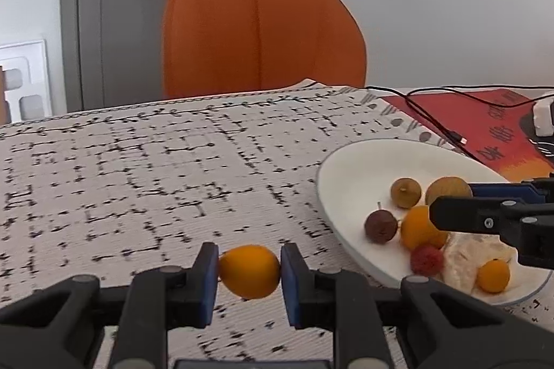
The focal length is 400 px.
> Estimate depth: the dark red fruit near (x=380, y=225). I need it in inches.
10.9
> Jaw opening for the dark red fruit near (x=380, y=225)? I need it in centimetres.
2.6
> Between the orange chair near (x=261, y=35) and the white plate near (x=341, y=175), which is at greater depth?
orange chair
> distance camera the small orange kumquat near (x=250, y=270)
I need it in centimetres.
13.3
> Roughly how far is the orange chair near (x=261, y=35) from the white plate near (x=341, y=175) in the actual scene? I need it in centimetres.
55.5
